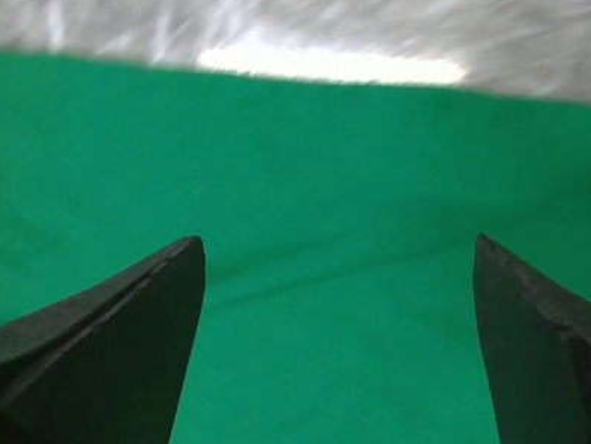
Side of the green cloth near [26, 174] with respect to the end effector: left or right?
The green cloth lies to the gripper's left.

Please estimate how far the green cloth lies ahead of the gripper tips along its pointing axis.
The approach depth from the fingertips to the green cloth is about 0.107 meters.

